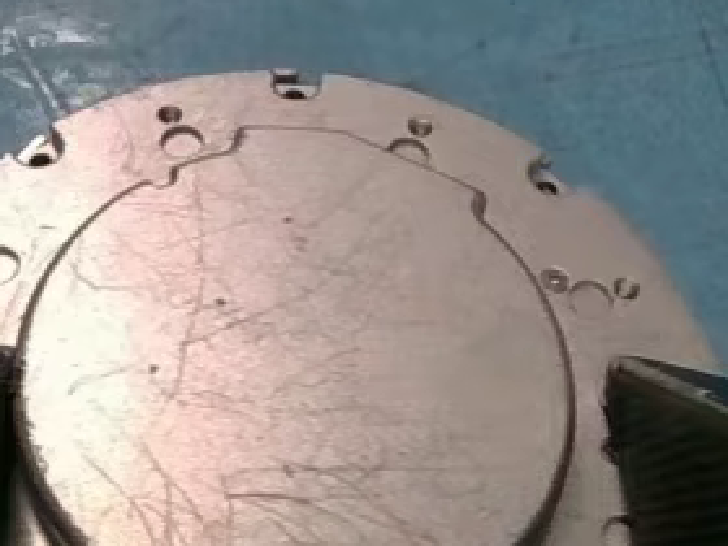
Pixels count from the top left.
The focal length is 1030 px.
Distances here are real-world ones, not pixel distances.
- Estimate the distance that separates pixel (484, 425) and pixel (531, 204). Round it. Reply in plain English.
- Going straight from pixel (484, 425) to pixel (531, 204) covers 0.03 m.
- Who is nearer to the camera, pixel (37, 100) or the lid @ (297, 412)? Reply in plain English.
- Looking at pixel (37, 100) and the lid @ (297, 412), what sits nearer the lens is the lid @ (297, 412).
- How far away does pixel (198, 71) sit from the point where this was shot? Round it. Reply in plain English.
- The depth of pixel (198, 71) is 0.19 m.
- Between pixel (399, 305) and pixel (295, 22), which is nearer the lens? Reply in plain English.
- Between pixel (295, 22) and pixel (399, 305), the one that comes first in depth is pixel (399, 305).
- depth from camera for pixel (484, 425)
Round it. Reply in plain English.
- Seen from the camera, pixel (484, 425) lies at a depth of 0.10 m.
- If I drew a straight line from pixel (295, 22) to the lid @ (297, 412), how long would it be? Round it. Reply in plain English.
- Between pixel (295, 22) and the lid @ (297, 412), the distance is 0.12 m.
